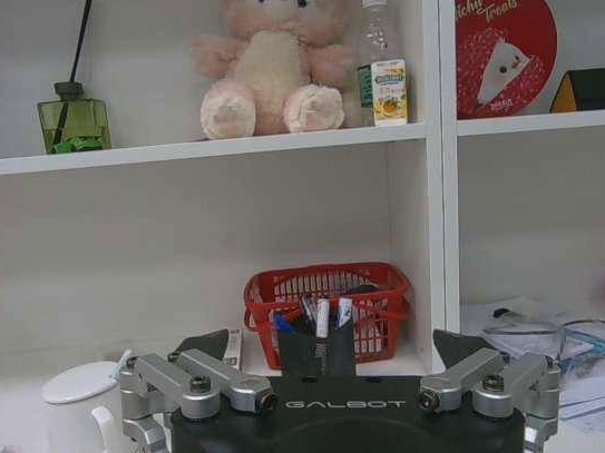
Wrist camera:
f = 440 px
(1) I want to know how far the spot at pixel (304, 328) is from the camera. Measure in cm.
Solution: Looks like 58.4 centimeters.
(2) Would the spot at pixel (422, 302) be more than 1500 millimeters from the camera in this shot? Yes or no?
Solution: No.
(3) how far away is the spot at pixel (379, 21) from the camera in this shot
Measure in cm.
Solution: That's 59.1 centimeters.
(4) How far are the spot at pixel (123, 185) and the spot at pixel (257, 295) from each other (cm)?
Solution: It comes to 30.3 centimeters.
